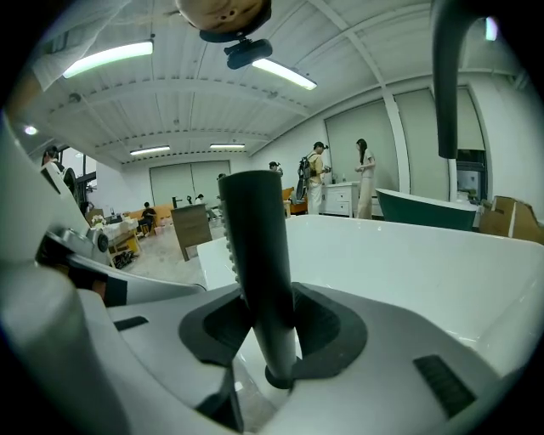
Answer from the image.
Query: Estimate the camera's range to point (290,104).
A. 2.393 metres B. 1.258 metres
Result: A
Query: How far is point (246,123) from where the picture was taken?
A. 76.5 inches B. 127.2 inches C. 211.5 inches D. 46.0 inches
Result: B
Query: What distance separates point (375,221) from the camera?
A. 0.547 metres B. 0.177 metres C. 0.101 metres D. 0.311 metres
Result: A
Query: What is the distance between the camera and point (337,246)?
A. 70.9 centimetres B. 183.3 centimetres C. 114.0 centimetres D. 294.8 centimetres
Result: A
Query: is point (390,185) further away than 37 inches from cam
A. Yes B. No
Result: A
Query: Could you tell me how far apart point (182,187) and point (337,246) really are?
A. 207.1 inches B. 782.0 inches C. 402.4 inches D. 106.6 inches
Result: A
